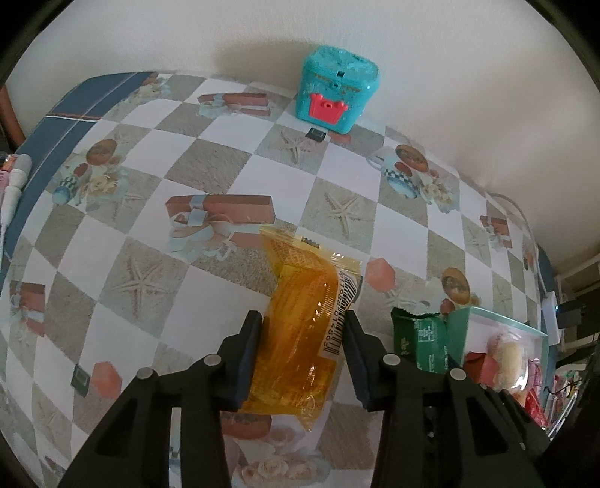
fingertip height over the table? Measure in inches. ~1.3 inches
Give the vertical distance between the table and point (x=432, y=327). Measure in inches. ~1.6 inches
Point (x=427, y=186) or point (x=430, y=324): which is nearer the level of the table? Point (x=427, y=186)
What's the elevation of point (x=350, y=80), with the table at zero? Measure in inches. ~3.0 inches
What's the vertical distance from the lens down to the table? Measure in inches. ~6.4 inches
